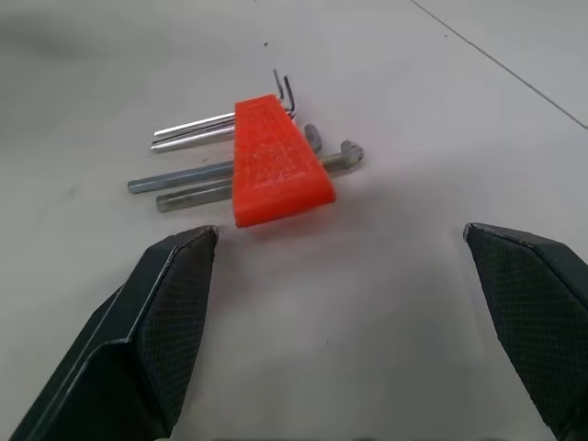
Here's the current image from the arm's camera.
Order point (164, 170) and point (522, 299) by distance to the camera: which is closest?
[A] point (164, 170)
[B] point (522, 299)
[B]
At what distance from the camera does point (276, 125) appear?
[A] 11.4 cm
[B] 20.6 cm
[A]
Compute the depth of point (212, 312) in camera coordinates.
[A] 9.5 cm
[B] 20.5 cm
[A]
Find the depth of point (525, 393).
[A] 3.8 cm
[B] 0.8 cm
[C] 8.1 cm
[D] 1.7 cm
[C]
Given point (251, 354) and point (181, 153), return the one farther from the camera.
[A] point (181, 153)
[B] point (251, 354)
[A]
